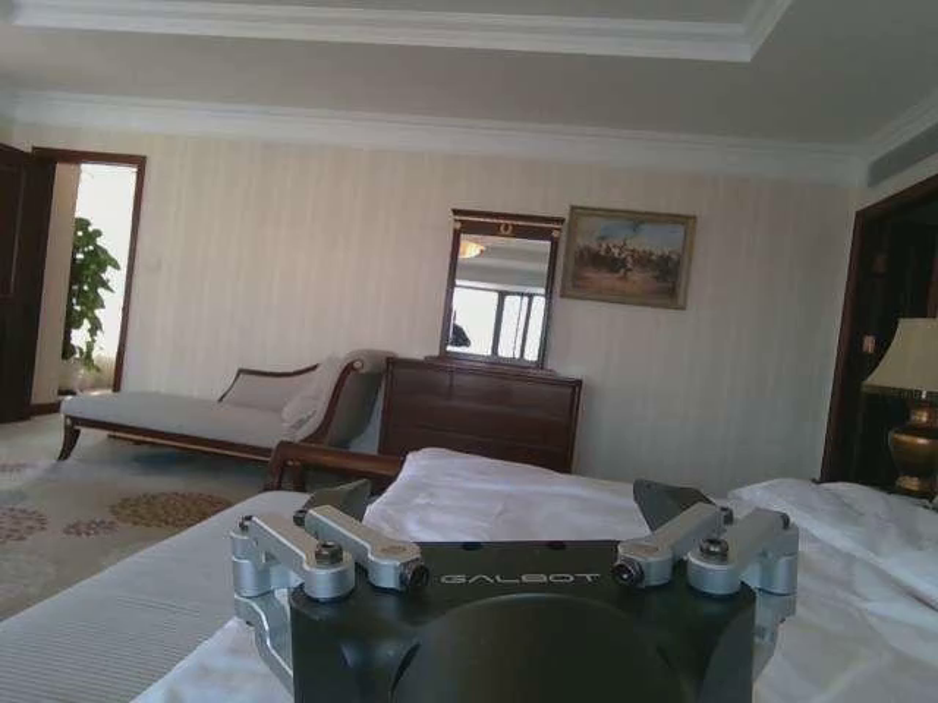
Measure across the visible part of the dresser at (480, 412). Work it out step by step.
Actual span ≈ 112.7 cm
Edges: (384, 403), (576, 422)
Apparent span = √((576 - 384)² + (422 - 403)²) = 193 px
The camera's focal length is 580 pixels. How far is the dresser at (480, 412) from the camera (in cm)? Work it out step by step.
Depth = focal length · actual span / apparent span = 580 · 112.7 / 193 = 338.7 cm
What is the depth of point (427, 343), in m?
3.91
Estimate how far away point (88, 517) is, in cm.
260.4
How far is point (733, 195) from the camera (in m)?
3.64
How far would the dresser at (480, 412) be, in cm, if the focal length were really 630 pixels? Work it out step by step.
Depth = focal length · actual span / apparent span = 630 · 112.7 / 193 = 367.9 cm
